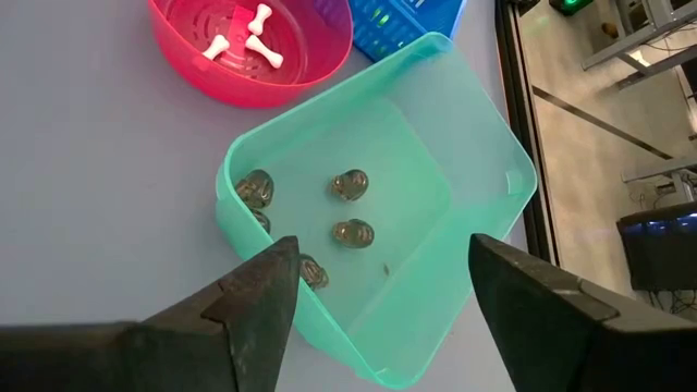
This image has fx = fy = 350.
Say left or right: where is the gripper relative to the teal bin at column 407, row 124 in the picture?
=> left
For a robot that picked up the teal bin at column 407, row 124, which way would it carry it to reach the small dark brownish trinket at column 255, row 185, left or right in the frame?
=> left
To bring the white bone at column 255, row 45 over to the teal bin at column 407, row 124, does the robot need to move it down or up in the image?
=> down
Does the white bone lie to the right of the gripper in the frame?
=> no
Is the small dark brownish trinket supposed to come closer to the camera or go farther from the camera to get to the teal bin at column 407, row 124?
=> farther
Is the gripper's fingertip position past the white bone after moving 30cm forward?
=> yes
